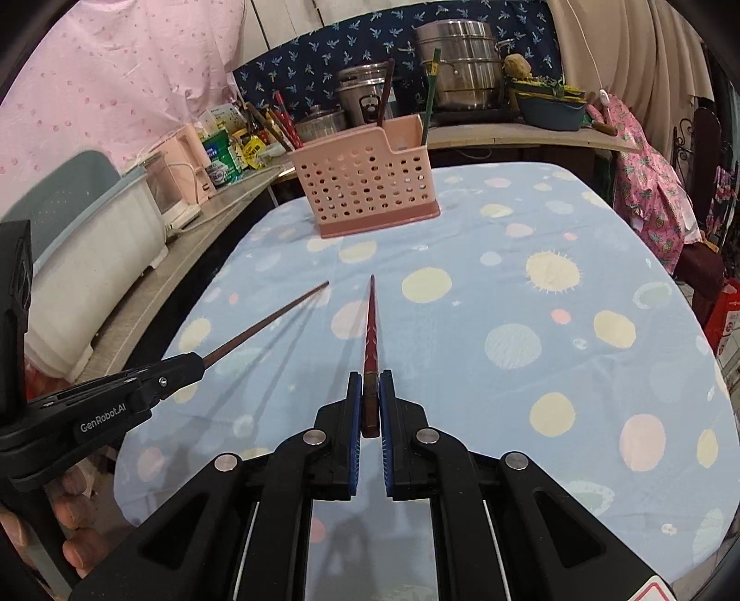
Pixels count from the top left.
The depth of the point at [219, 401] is 0.26 m.
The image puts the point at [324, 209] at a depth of 0.40 m.
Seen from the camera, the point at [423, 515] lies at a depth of 0.15 m.
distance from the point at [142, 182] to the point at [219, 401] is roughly 0.43 m
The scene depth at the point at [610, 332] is 0.19 m.
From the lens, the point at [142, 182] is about 0.36 m away.
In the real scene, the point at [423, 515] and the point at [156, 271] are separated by 0.55 m, point to point.
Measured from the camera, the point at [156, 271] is 0.42 m away.
